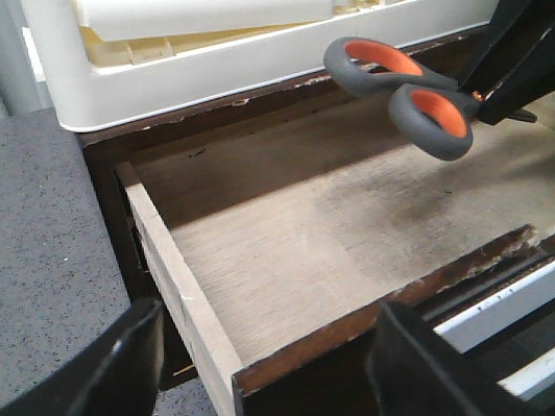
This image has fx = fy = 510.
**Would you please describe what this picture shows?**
A pair of scissors with grey and orange handles is held by a dark gripper over an open, empty wooden drawer, with a speckled grey surface to the left.

**Farther one, pixel (376, 261) or the point seen at (248, 53)?**
Comparing pixel (376, 261) with the point seen at (248, 53), the object at greater depth is pixel (376, 261).

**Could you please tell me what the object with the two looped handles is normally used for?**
Cutting things, such as paper

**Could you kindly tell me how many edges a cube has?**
Twelve

